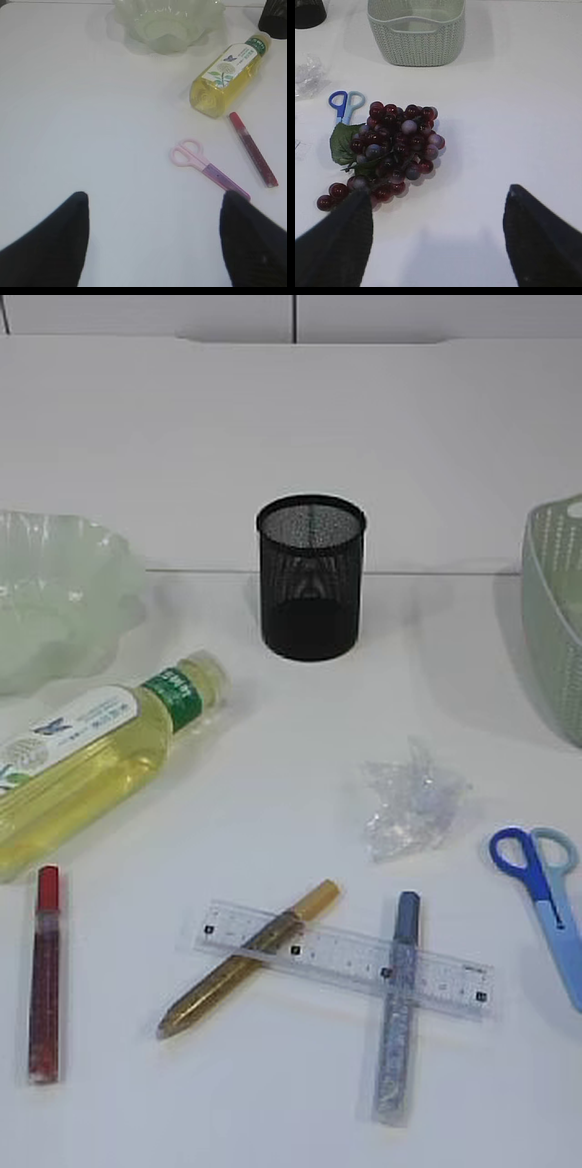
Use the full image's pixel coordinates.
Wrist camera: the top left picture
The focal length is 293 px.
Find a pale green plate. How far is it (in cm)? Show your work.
Location: (167, 24)
Edges: (125, 27), (217, 27)
Apparent size = 217 - 125 = 92 px
Actual size ≈ 18.6 cm
Depth = focal length · actual size / apparent size = 293 · 18.6 / 92 = 59.2 cm
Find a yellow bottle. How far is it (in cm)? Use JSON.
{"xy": [226, 71], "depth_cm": 44.4}
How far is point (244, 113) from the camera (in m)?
0.476
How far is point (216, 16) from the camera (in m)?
0.590
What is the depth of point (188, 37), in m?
0.589
